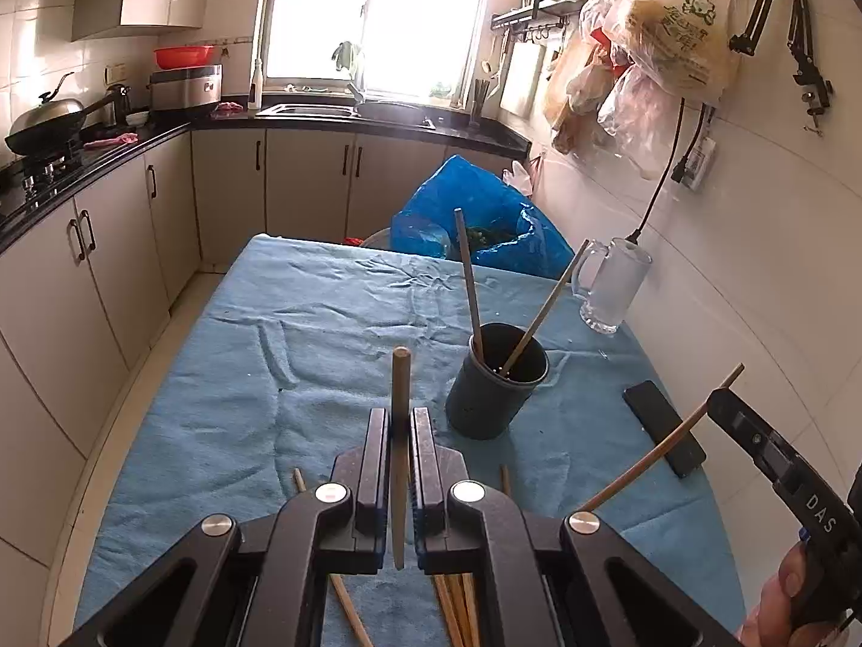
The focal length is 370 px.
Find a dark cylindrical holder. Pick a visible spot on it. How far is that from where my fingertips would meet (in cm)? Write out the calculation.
Where the fingertips would meet: at (399, 420), depth ~ 13.1 cm
Dark cylindrical holder: at (485, 399), depth ~ 34.0 cm
Forward = object depth - fingertip depth = 34.0 - 13.1 = 20.9 cm
Right of the fingertips ~ 8.1 cm
Down from the fingertips ~ 3.7 cm
Distance = sqrt(forward**2 + right**2 + down**2) = sqrt(20.9**2 + 8.1**2 + 3.7**2) = 22.7 cm
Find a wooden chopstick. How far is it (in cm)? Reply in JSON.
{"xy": [696, 416], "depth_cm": 15.2}
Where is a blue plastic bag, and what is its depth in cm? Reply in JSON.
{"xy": [531, 247], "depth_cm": 72.4}
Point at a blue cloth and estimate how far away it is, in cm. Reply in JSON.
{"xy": [273, 383], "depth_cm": 38.8}
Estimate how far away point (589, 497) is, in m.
0.333
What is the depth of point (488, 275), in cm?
65.1
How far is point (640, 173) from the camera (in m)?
0.622
